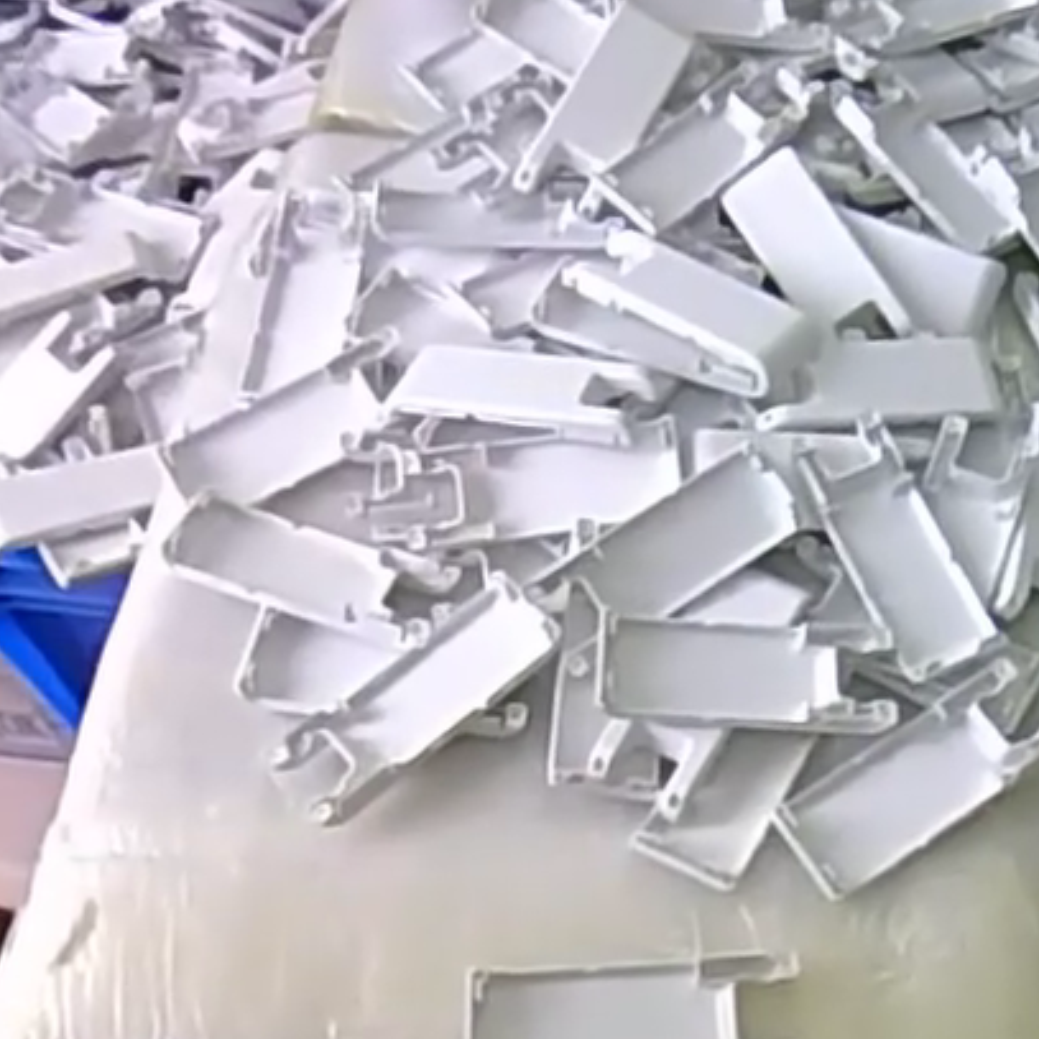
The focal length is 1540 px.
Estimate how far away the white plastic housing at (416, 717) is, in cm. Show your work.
Endpoints: (306, 804), (553, 616)
Physical size ≈ 11.0 cm
Size in the image = √((553 − 306)² + (804 − 616)²) = 310 px
Depth = focal length × physical size / size in the image = 1540 × 11.0 / 310 = 54.6 cm
